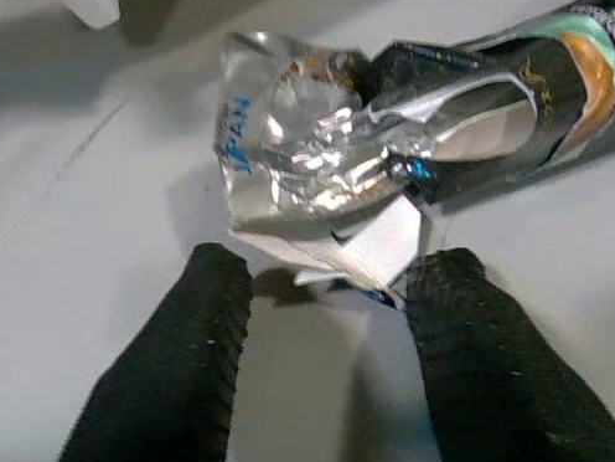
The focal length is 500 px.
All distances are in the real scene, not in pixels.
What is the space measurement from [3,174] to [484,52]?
0.483ft

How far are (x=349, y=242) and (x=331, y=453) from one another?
40mm

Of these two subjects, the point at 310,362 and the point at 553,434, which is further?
the point at 310,362

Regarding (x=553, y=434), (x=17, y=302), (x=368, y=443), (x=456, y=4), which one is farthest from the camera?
(x=456, y=4)

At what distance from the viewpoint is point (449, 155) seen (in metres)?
0.095

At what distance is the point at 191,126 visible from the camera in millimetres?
158

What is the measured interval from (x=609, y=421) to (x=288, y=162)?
0.070m

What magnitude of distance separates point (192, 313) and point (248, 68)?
0.194 ft

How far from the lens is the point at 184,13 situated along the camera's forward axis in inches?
7.67

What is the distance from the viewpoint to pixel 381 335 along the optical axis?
0.105 meters

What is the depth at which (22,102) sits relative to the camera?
0.592ft

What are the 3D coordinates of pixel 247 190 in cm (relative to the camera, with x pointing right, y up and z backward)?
(-1.3, 0.9, -10.7)

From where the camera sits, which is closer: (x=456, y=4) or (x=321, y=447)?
(x=321, y=447)

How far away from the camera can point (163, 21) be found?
194mm

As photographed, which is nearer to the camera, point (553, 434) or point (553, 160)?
point (553, 434)

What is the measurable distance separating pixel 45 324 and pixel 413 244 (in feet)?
0.298

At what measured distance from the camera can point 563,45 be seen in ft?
0.310

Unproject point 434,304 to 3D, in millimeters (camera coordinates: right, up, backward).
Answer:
(23, -13, -92)

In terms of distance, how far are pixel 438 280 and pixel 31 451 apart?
90mm

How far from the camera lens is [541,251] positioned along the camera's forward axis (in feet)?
0.357

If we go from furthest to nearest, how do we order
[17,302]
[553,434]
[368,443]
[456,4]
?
[456,4], [17,302], [368,443], [553,434]

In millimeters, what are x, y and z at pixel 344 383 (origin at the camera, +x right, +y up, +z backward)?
(7, -30, -100)

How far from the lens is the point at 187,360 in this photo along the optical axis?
0.066 m
